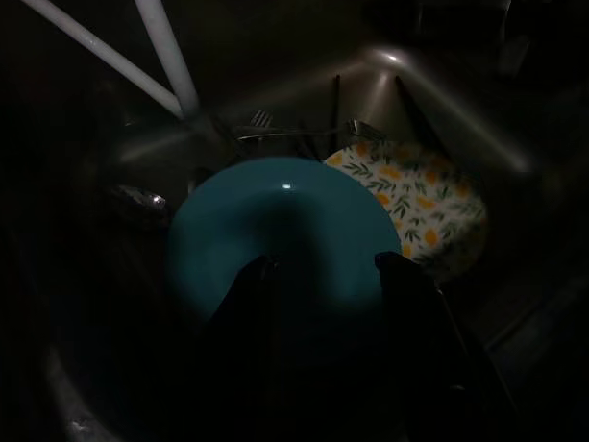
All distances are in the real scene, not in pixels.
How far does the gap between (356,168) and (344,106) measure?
14.0cm

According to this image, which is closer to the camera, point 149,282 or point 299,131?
point 149,282

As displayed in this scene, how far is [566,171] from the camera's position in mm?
418

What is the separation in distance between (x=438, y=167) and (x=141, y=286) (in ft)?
1.006

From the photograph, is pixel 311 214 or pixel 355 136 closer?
pixel 311 214

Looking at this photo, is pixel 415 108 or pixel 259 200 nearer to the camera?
pixel 259 200

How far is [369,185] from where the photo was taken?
1.290ft

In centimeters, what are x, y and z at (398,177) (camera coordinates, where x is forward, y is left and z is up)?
(39.9, -10.6, 4.5)

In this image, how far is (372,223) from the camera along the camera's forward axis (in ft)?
1.134

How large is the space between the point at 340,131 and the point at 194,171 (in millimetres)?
185

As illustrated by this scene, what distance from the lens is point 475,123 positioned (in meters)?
0.478

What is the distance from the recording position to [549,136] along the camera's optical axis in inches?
16.78

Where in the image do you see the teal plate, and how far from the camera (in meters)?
[277, 236], 0.346 meters

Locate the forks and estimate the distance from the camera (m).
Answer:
[306, 133], 0.470 m

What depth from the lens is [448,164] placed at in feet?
1.312

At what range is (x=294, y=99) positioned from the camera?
0.492 metres

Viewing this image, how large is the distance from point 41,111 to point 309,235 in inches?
9.11

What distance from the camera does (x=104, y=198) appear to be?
36.2cm

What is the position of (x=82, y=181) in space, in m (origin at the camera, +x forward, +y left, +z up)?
(0.354, 0.194, 0.037)
